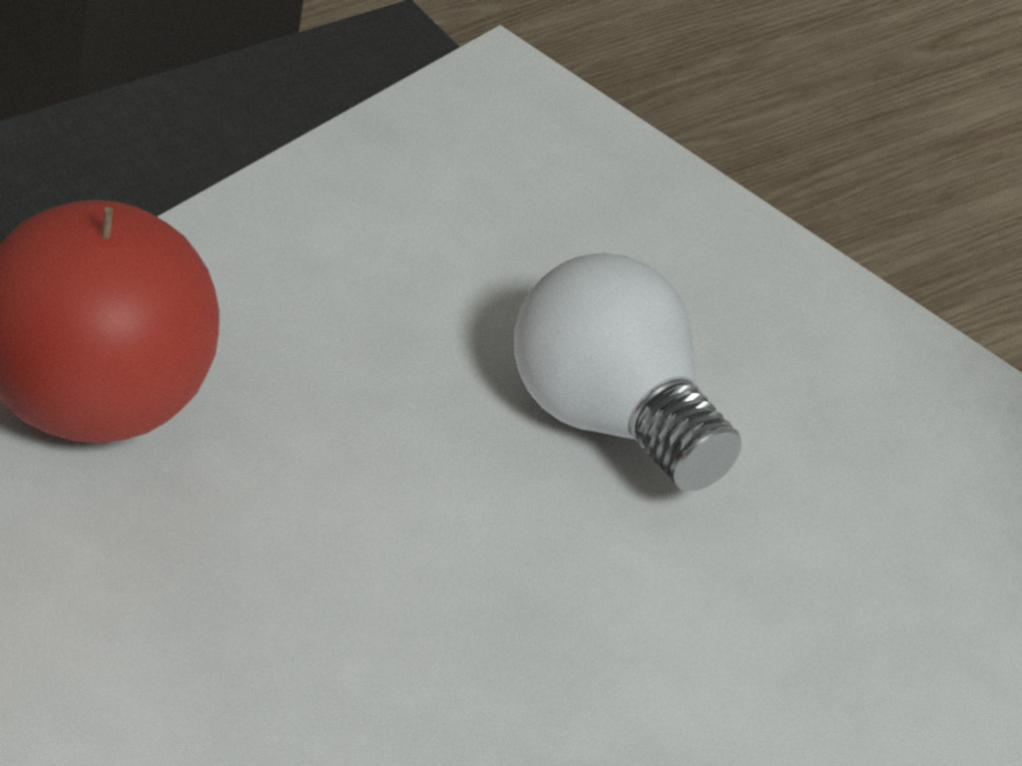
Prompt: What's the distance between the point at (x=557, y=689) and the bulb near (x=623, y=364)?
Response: about 10.9 cm

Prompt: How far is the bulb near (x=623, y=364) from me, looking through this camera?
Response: about 112.7 cm

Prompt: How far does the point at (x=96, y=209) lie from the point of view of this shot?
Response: about 110.4 cm

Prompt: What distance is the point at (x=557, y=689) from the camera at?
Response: about 108.1 cm

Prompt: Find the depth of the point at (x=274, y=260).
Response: about 120.3 cm

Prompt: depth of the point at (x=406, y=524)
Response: about 112.2 cm

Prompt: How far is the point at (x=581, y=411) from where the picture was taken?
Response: about 113.9 cm

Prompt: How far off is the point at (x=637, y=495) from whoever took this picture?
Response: about 114.8 cm

